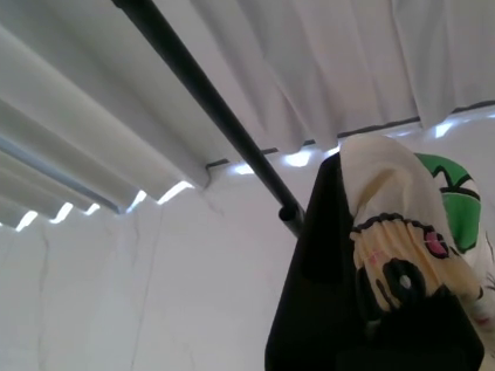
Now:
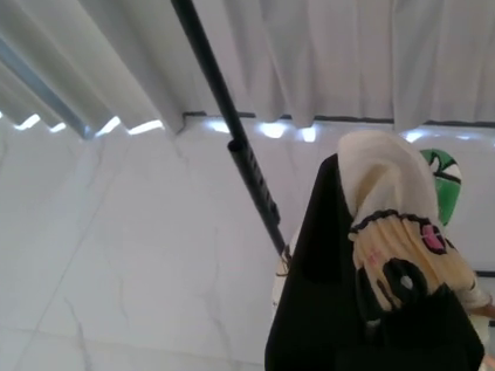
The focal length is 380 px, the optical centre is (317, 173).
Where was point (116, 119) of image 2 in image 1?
[142, 193]
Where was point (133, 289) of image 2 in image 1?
[205, 358]
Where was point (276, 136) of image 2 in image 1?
[303, 164]
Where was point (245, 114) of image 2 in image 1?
[267, 150]
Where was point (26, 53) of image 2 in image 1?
[43, 151]
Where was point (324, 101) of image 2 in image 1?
[344, 117]
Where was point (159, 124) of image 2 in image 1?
[186, 184]
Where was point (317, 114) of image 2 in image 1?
[340, 131]
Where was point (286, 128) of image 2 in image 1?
[311, 153]
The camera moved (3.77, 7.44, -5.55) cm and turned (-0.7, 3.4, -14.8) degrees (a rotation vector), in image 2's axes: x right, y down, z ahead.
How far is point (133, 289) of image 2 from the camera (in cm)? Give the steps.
In image 1: (205, 358)
Lens distortion: small
Without the rotation = (205, 358) rotated by (0.7, -3.4, 14.8) degrees = (137, 318)
Shift in y = 318 - 289 = 29 px
Pixels from centre = 318 - 173 = 145 px
Depth = (focal length * move down - pixels from centre * move ahead) / shift = (380 * 7.44 - 145 * (-5.55)) / 29 = (2827.2 - (-804.75)) / 29 = 3631.95 / 29 = 125.2 cm
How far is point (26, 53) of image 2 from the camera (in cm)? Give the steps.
In image 1: (43, 151)
Lens distortion: too large to triangulate
Depth ≈ 126.6 cm
